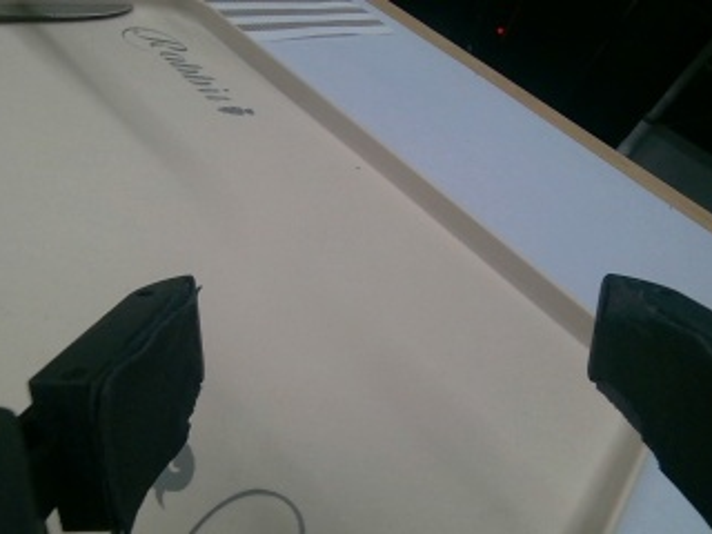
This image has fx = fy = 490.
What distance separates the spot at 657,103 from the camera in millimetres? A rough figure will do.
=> 1483 mm
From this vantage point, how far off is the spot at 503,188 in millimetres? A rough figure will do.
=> 313 mm
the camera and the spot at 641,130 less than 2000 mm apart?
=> yes
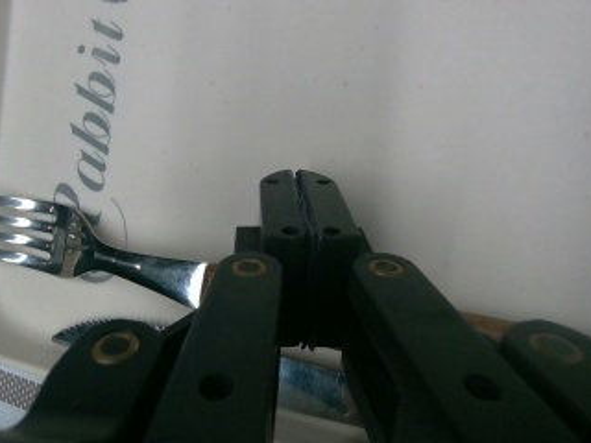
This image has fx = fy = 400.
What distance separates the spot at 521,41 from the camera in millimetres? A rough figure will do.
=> 97 mm
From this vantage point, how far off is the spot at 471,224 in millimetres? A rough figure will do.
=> 100 mm
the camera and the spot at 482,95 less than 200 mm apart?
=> yes
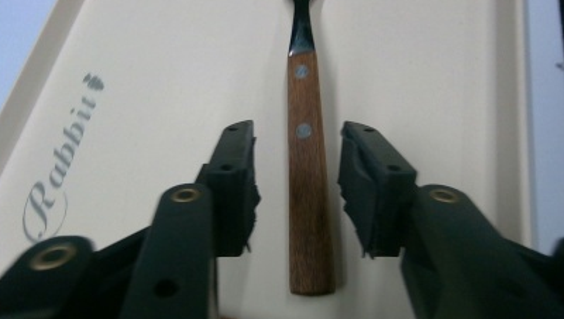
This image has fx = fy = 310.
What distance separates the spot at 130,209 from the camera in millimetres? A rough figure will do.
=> 149 mm
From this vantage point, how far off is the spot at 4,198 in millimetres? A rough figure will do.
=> 172 mm
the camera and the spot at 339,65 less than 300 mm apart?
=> yes
